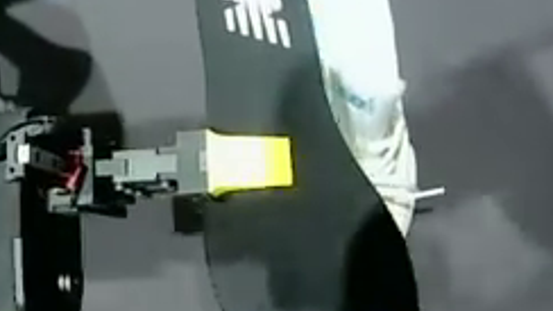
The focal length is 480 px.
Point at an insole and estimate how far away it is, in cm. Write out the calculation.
Pixel: (307, 259)
Edges: (204, 216), (357, 165)
Apparent size = √((357 − 204)² + (216 − 165)²) = 161 px
Actual size ≈ 7.2 cm
Distance from the camera = focal length × actual size / apparent size = 480 × 7.2 / 161 = 21.5 cm
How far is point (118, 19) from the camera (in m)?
0.537
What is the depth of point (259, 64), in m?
0.226
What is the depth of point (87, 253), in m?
0.533
